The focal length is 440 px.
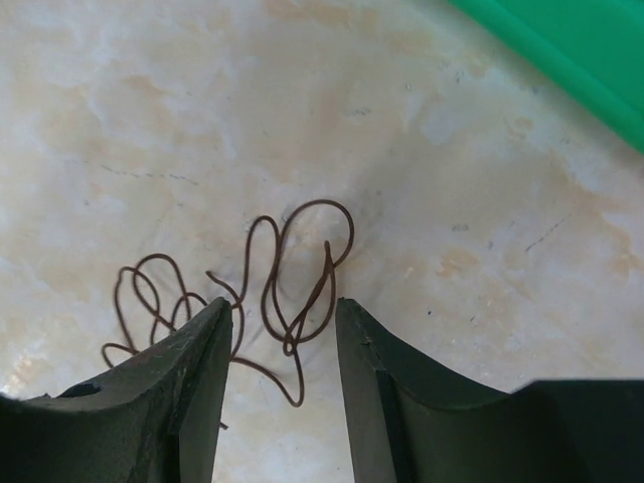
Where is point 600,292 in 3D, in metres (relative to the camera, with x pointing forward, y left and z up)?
(0.171, -0.106, -0.019)

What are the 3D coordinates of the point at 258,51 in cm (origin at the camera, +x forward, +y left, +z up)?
(18.2, 2.7, 8.0)

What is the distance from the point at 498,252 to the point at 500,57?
0.243 feet

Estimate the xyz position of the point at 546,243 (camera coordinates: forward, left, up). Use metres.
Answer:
(0.172, -0.086, -0.001)

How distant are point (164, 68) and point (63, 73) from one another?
0.052 metres

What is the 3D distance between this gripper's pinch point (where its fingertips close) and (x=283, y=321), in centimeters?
4.4

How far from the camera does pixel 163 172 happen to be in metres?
0.193

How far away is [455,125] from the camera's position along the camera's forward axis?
173 millimetres

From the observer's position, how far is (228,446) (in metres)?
0.199

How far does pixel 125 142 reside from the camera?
0.637ft

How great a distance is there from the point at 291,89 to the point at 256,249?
0.069 metres

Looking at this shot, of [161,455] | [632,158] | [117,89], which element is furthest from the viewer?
[117,89]

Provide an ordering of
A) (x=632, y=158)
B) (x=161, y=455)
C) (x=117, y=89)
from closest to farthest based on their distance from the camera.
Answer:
(x=161, y=455) < (x=632, y=158) < (x=117, y=89)

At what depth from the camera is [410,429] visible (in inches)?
2.33

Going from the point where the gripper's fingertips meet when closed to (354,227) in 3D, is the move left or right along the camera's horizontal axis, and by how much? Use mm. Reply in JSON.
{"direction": "right", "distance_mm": 26}

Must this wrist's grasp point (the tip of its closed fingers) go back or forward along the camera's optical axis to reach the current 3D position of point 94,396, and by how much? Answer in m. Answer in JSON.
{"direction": "back", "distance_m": 0.083}

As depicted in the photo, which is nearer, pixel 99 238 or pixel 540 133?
pixel 540 133

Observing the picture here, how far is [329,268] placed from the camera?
0.185 meters

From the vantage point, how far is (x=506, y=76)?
0.169 meters

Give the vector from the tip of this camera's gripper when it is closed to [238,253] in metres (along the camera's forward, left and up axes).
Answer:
(0.042, 0.024, 0.016)

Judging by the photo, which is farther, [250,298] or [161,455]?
[250,298]

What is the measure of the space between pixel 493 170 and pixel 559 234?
0.115 ft

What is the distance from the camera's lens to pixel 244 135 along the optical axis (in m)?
0.186

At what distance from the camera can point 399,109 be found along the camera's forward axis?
176 mm

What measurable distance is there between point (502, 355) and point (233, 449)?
4.95 inches

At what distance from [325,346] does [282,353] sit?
20 millimetres
